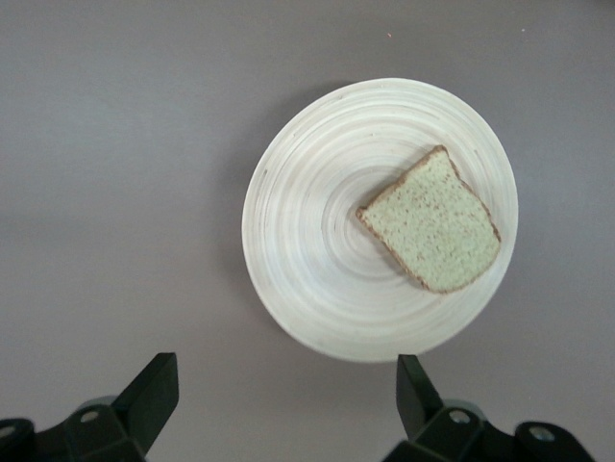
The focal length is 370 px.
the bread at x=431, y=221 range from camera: 16.0 inches.
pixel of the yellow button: Not found.
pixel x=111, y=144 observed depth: 14.6 inches.
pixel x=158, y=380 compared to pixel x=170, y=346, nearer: Pixel x=158, y=380.
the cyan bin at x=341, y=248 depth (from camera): Not in the image.
